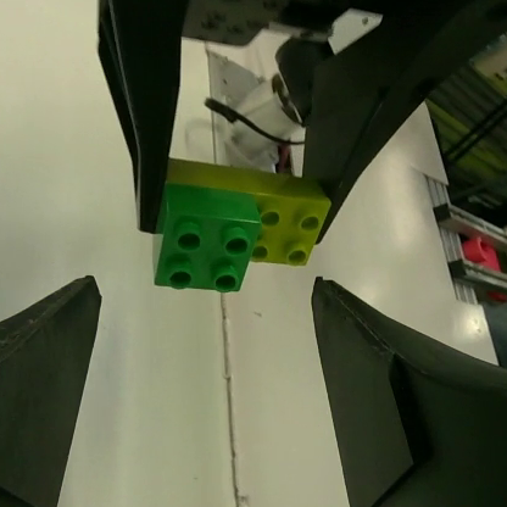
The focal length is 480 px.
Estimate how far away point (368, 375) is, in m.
0.095
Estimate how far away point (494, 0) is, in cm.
12.2
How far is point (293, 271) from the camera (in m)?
0.540
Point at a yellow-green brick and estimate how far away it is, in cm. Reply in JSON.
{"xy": [291, 204], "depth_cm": 18.1}
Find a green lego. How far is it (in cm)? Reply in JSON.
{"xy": [209, 226], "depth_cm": 15.7}
